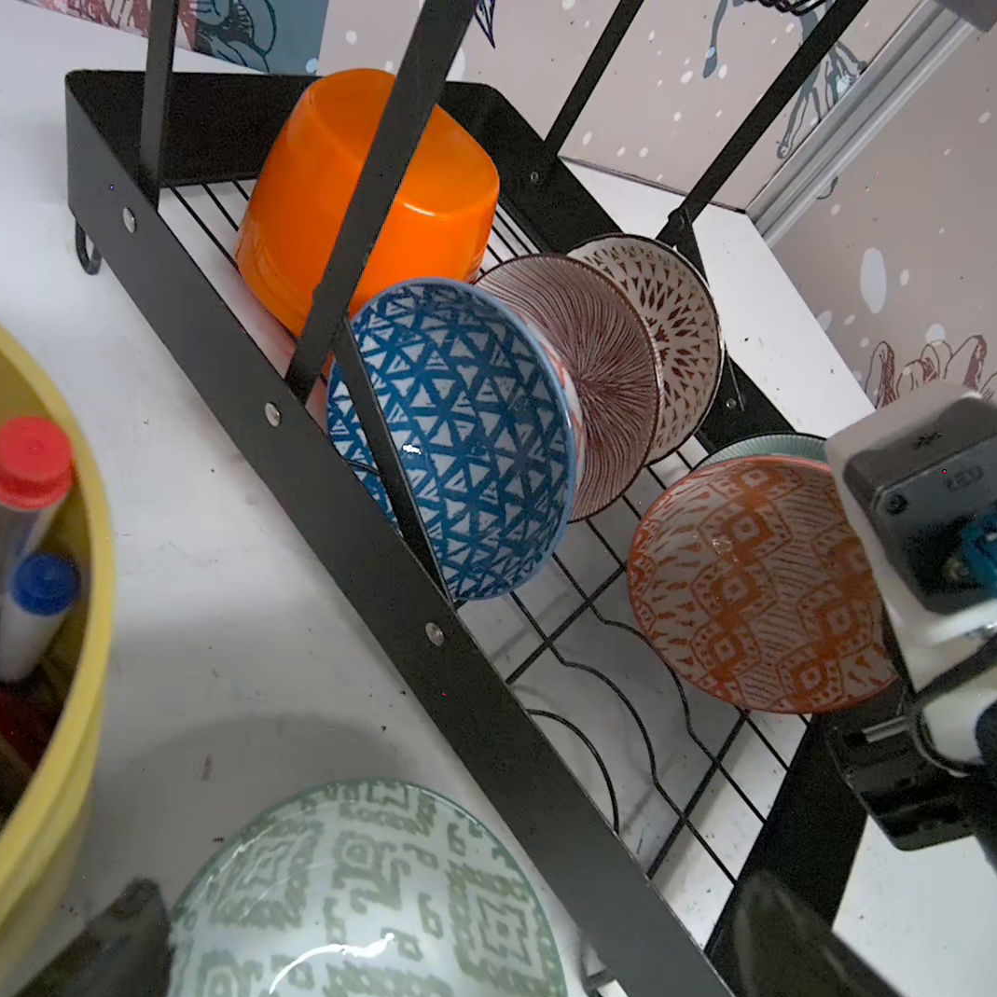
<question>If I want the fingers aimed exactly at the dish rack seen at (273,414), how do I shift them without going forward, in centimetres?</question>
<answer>Centering the claw on the dish rack seen at (273,414) means moving it 6.1 centimetres left and 2.6 centimetres up.</answer>
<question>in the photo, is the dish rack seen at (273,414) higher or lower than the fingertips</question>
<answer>In the photo, the dish rack seen at (273,414) appears higher than the fingertips.</answer>
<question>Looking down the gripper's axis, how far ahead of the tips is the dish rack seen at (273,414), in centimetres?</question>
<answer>The forward offset of the dish rack seen at (273,414) from the gripper's fingertips along the gripper's pointing direction is 16.2 centimetres.</answer>
